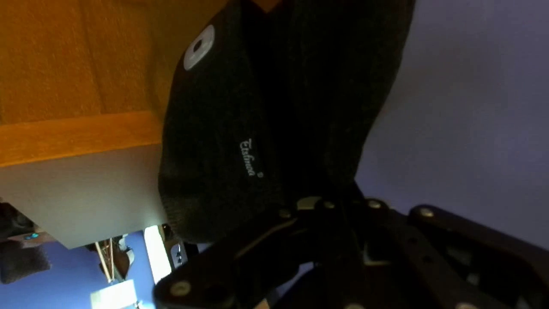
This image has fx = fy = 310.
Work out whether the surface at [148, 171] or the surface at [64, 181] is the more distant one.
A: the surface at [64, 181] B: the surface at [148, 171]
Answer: B: the surface at [148, 171]
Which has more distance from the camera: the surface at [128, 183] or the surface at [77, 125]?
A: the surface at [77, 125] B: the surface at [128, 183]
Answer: B: the surface at [128, 183]
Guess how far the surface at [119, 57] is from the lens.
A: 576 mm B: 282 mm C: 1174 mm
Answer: B: 282 mm
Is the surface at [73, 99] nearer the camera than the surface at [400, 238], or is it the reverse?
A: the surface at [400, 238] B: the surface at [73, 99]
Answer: A: the surface at [400, 238]
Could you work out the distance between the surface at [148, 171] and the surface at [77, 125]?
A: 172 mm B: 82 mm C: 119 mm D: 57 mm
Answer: B: 82 mm
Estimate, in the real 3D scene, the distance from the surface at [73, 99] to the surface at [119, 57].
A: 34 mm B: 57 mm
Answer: B: 57 mm
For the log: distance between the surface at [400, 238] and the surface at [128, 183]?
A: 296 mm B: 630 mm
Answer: A: 296 mm
